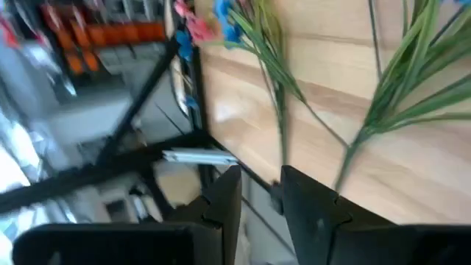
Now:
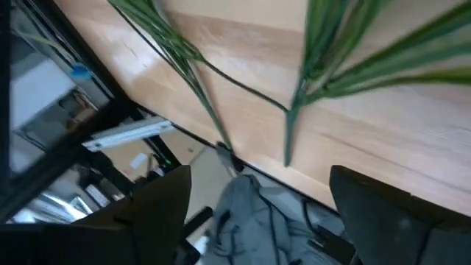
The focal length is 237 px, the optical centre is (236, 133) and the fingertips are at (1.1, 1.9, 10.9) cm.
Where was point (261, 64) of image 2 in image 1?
[338, 116]
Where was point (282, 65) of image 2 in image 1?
[352, 119]
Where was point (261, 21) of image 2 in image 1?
[348, 91]
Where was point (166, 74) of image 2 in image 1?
[259, 117]
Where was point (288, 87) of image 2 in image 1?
[352, 134]
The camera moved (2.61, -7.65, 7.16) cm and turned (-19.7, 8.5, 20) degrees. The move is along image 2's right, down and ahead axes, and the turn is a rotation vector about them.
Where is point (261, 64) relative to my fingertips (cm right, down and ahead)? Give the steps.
In image 1: (338, 116)
Lens distortion: small
With the camera's turn undone = (338, 116) rotated by (19.7, -8.5, -20) degrees = (281, 2)
Parallax in y = 2 − 64 = -62 px
Pixels from centre = 2 − 133 = -131 px
Depth = (focal length × move down − pixels from centre × move ahead) ÷ parallax = (237 × (-7.65) − (-131) × 7.16) ÷ (-62) = (-1813.05 − (-937.96)) ÷ (-62) = -875.09 ÷ (-62) = 14.1 cm
Right of the camera = (x − centre x) × depth ÷ focal length = (261 − 236) × 14.1 ÷ 237 = 1.5 cm
Down from the camera = (y − centre y) × depth ÷ focal length = (64 − 133) × 14.1 ÷ 237 = -4.1 cm
Offset = (right, down, depth) − fingertips = (1.5, -4.1, 14.1) − (1.1, 1.9, 10.9) = (0.4, -6.0, 3.2) cm
Between the fingers? no
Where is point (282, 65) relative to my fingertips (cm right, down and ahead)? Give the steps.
In image 1: (352, 119)
Lens distortion: small
With the camera's turn undone = (352, 119) rotated by (19.7, -8.5, -20) degrees = (295, 1)
Parallax in y = 1 − 65 = -64 px
Pixels from centre = 1 − 133 = -132 px
Depth = (focal length × move down − pixels from centre × move ahead) ÷ parallax = (237 × (-7.65) − (-132) × 7.16) ÷ (-64) = (-1813.05 − (-945.12)) ÷ (-64) = -867.93 ÷ (-64) = 13.6 cm
Right of the camera = (x − centre x) × depth ÷ focal length = (282 − 236) × 13.6 ÷ 237 = 2.6 cm
Down from the camera = (y − centre y) × depth ÷ focal length = (65 − 133) × 13.6 ÷ 237 = -3.9 cm
Offset = (right, down, depth) − fingertips = (2.6, -3.9, 13.6) − (1.1, 1.9, 10.9) = (1.5, -5.8, 2.7) cm
Between the fingers? no
